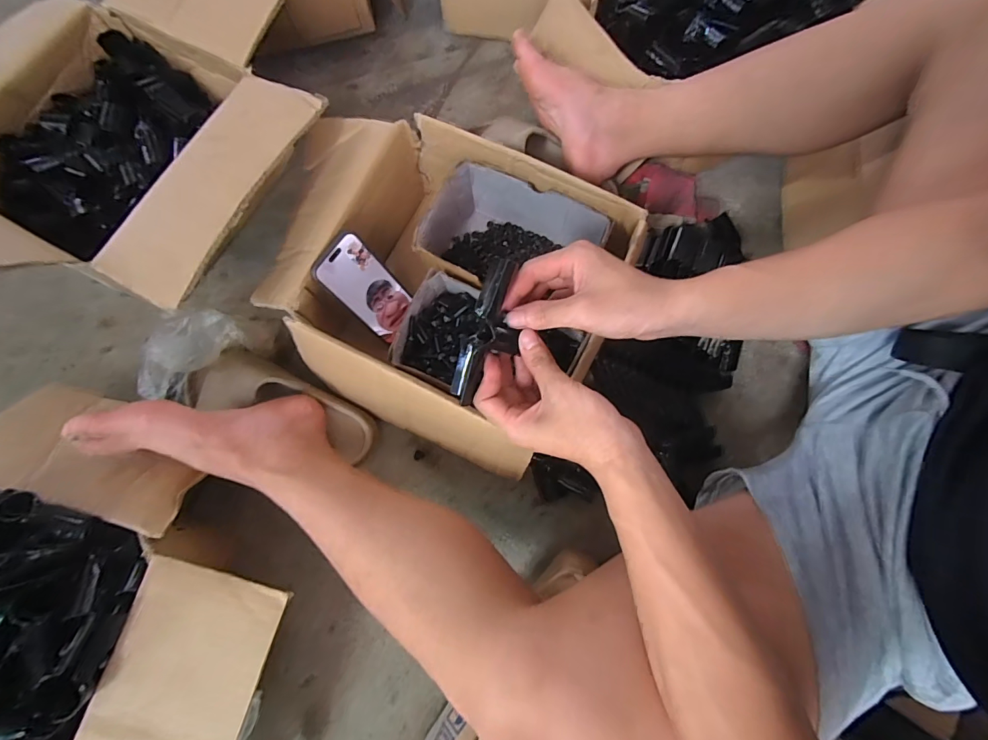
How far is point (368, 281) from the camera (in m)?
0.528
